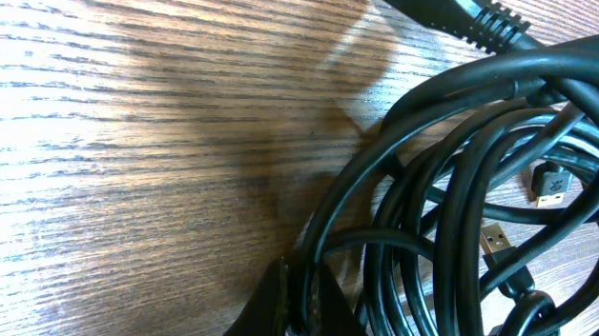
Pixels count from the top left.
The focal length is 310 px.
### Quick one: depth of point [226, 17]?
Around 7.4 cm.

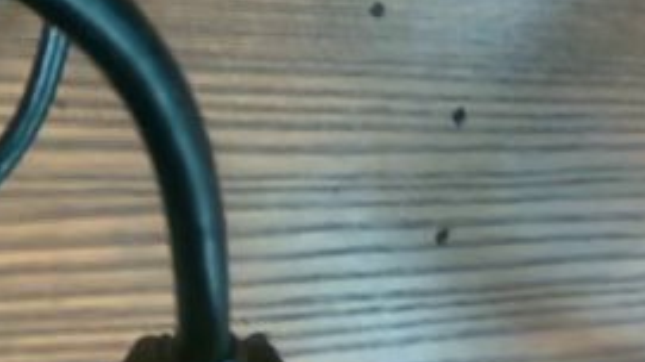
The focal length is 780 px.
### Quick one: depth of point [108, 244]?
Around 20.2 cm.

